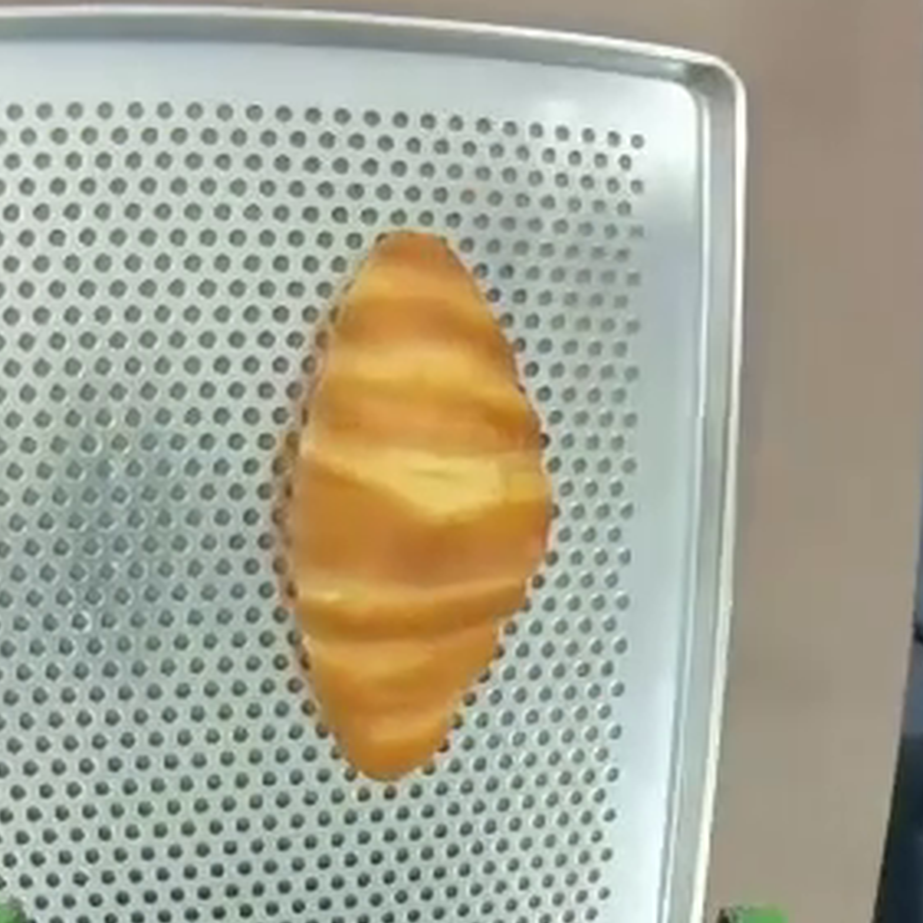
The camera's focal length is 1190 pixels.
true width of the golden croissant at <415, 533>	2.7 in
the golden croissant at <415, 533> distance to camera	11.3 in
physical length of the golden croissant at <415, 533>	5.3 in
